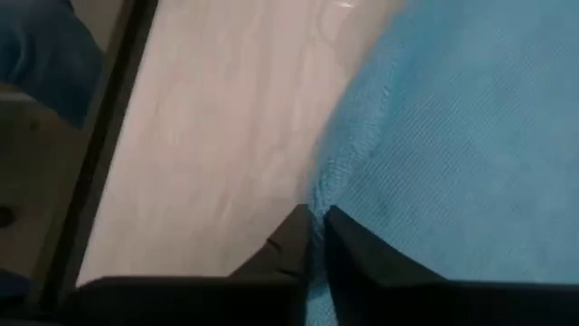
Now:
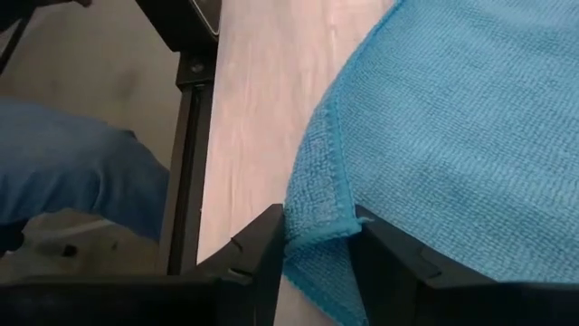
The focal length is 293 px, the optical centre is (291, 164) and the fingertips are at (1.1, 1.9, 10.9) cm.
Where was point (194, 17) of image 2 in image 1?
out of view
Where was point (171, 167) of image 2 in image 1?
[107, 51]
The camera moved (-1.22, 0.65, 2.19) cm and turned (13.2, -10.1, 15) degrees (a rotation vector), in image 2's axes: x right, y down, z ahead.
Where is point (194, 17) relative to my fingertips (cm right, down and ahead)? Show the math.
Same point in image 1: out of view, so can't triangulate
Depth: about 15.3 cm
Right of the camera = (x - centre x) * depth / focal length = (194 - 291) * 15.3 / 293 = -5.1 cm
Down from the camera = (y - centre y) * depth / focal length = (17 - 164) * 15.3 / 293 = -7.7 cm
Offset = (right, down, depth) - fingertips = (-5.1, -7.7, 15.3) - (1.1, 1.9, 10.9) = (-6.2, -9.6, 4.4) cm
If I closed now, would that point be between the fingertips? no
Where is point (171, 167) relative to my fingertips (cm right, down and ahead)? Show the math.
Same point in image 1: (107, 51)
Lens distortion: small
With the camera's turn undone = (107, 51) rotated by (-13.2, 10.1, -15) degrees = (166, 167)
Parallax in x = 166 - 171 = -5 px, too small to triangulate
Depth: about 14.7 cm
Right of the camera = (x - centre x) * depth / focal length = (171 - 291) * 14.7 / 293 = -6.0 cm
Down from the camera = (y - centre y) * depth / focal length = (167 - 164) * 14.7 / 293 = 0.2 cm
Offset = (right, down, depth) - fingertips = (-6.0, 0.2, 14.7) - (1.1, 1.9, 10.9) = (-7.1, -1.7, 3.8) cm
If I closed now, would that point be between the fingertips? no
